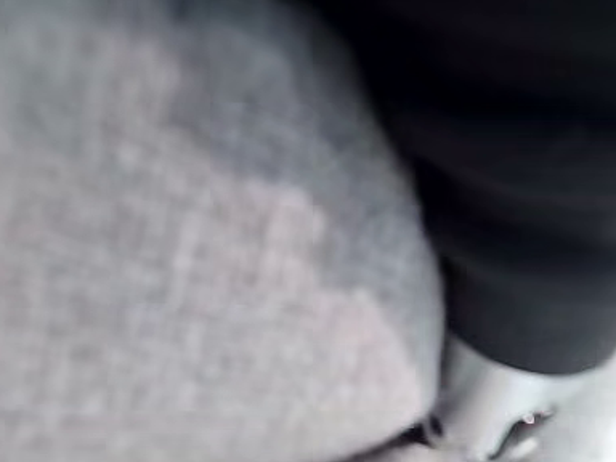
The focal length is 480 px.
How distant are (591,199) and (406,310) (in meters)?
0.028

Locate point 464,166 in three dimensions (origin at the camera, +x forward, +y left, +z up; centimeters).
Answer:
(6.0, -1.9, 0.8)

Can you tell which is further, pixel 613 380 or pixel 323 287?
pixel 613 380

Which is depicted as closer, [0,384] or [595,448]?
[0,384]

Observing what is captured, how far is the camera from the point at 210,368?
0.189ft

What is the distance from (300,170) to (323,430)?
3.8 cm

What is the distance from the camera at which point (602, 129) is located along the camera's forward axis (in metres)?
0.053

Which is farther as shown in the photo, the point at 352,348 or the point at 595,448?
the point at 595,448

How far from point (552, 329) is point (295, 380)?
0.128ft

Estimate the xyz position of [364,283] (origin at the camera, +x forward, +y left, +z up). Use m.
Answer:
(0.067, -0.008, -0.007)

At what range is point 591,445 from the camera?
9.5cm

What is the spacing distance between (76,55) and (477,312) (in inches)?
2.40

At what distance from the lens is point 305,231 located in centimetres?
6.2

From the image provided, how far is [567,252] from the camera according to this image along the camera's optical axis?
0.062m

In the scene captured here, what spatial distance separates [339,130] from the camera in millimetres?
65

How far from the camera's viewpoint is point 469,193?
6.6 cm

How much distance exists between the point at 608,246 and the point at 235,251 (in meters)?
0.048

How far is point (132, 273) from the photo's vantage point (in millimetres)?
53

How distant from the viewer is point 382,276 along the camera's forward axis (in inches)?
2.70

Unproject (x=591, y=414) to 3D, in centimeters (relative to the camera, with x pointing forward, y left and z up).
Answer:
(9.3, -5.8, -3.7)
